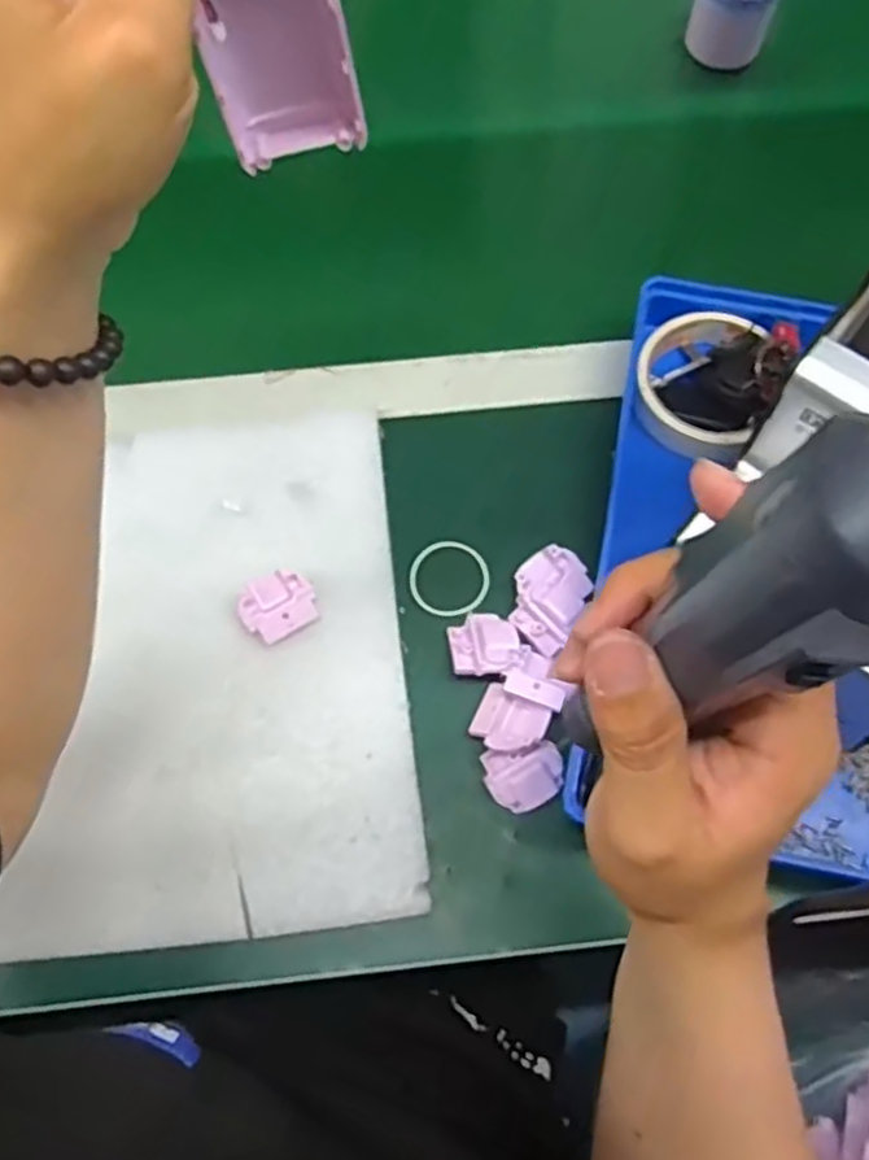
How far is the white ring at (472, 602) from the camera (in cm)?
46.4
